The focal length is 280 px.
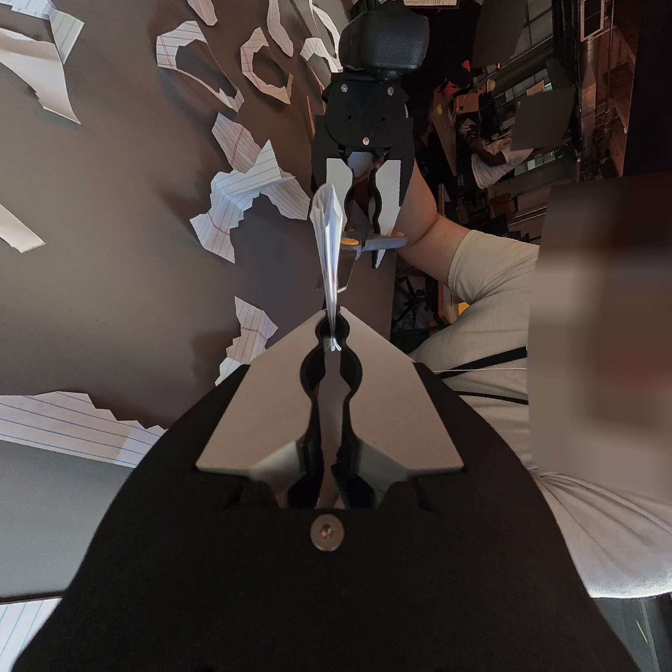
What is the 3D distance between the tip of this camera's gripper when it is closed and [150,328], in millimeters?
140

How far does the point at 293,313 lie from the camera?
31.6 cm

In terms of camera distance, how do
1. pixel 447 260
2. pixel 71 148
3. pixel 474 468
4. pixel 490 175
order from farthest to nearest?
pixel 490 175 → pixel 447 260 → pixel 71 148 → pixel 474 468

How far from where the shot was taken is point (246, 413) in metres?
0.078

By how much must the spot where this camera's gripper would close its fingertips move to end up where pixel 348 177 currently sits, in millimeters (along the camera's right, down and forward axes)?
(13, -134, 112)

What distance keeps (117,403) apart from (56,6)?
0.262m

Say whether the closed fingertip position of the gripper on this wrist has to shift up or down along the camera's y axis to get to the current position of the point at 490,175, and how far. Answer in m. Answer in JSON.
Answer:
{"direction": "up", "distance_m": 1.981}

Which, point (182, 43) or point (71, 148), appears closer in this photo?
point (71, 148)

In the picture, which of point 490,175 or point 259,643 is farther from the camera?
point 490,175

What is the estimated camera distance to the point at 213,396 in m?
0.083

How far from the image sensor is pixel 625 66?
4688mm

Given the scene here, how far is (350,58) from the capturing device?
0.203m

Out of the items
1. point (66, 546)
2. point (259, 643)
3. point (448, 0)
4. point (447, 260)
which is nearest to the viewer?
point (259, 643)

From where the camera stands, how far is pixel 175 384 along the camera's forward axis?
208 mm

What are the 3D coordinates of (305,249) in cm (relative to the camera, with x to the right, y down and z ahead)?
(-3.8, -10.7, 34.9)

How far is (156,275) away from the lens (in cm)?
20.9

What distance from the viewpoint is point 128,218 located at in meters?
0.200

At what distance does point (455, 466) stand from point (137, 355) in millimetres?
207

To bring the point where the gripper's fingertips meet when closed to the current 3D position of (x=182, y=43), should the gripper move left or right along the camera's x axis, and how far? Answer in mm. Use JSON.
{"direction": "left", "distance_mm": 130}

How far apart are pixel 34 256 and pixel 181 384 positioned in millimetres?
111

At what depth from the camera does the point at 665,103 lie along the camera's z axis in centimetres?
320.6

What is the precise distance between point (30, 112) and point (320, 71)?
0.423 metres

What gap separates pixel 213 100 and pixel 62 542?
36.0cm

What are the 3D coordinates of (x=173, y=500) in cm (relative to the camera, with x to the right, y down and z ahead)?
(-3.4, 3.4, 5.9)

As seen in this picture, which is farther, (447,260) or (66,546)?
(447,260)

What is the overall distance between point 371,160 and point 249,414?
0.289 metres

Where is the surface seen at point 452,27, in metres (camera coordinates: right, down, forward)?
(0.974, -2.577, 2.352)
